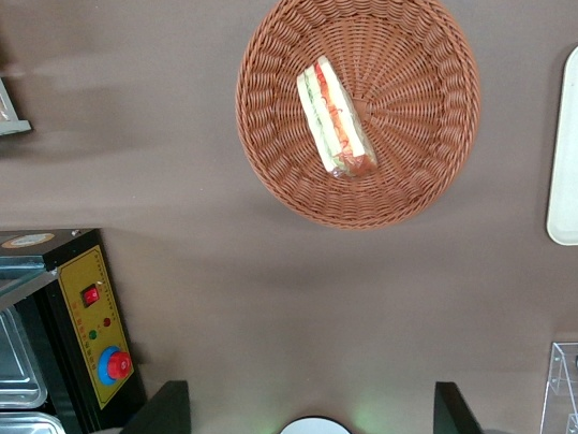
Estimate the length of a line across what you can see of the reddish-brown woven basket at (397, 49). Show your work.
Real size ≈ 28.9 cm
Edges: (237, 110), (478, 110)
Size in pixels = 478 − 237 = 241 px
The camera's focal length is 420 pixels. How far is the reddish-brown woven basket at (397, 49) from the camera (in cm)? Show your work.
Depth = focal length × real size / size in pixels = 420 × 28.9 / 241 = 50.4 cm
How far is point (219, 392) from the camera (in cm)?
73.4
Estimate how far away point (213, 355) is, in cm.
70.5
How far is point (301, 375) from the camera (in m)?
0.711
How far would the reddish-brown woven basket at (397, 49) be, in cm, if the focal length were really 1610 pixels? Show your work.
Depth = focal length × real size / size in pixels = 1610 × 28.9 / 241 = 193.1 cm
